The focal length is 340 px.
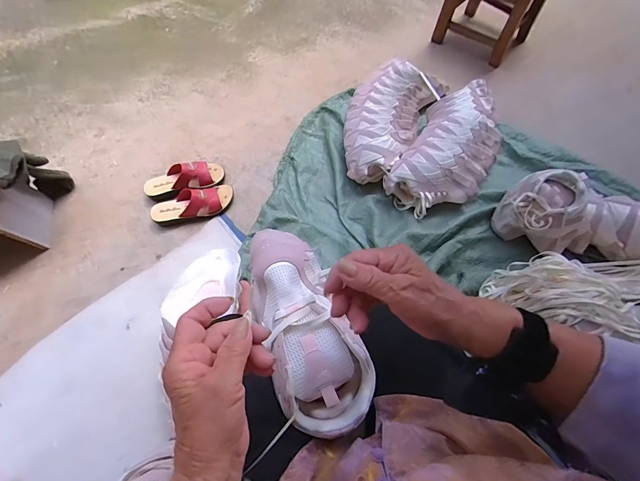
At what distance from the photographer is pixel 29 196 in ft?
3.033

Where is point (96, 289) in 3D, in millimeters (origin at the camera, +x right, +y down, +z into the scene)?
(-593, 131, 891)

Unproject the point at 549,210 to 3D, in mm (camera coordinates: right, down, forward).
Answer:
(549, -72, 803)

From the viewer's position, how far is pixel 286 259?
448 millimetres

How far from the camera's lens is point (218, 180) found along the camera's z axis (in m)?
1.013

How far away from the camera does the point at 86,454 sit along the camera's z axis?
748mm

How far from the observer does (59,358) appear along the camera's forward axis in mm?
799

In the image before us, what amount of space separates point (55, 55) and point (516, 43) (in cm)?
191.9

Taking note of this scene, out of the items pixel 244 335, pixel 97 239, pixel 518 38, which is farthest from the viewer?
pixel 518 38

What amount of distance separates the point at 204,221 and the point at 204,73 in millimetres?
667

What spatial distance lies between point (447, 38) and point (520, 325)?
1.473 meters

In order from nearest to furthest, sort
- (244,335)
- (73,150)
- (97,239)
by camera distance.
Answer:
(244,335), (97,239), (73,150)

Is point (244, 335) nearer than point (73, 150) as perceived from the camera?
Yes

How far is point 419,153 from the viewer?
3.044 feet

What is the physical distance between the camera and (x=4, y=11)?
5.161 ft

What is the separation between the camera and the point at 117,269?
0.915 meters

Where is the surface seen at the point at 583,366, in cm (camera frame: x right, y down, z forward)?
(19.9, 9.5, 25.4)

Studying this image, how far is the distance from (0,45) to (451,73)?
1.914m

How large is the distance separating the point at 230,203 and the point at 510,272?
0.771 m

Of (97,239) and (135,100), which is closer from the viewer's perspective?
(97,239)

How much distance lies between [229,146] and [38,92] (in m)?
0.801

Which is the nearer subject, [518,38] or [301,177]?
[301,177]

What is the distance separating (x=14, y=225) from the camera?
864 millimetres
